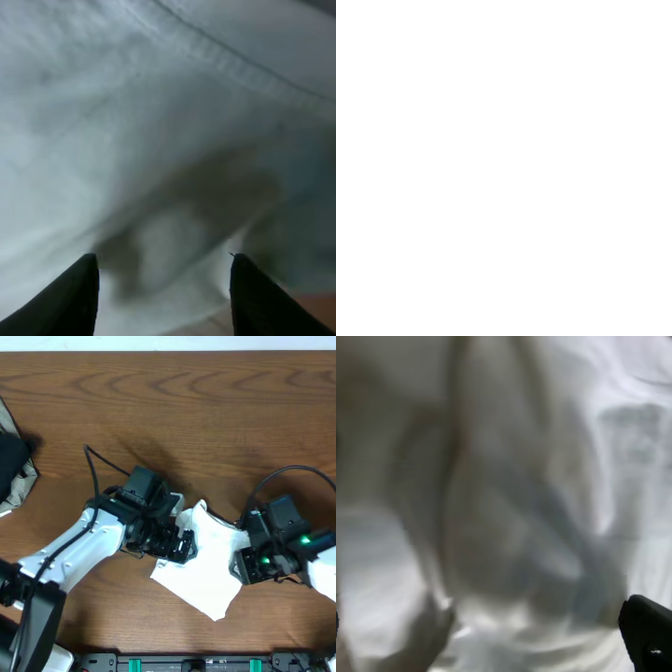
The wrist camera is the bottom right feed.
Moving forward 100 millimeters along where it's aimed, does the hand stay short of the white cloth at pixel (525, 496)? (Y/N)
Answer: N
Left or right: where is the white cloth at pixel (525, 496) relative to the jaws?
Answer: right
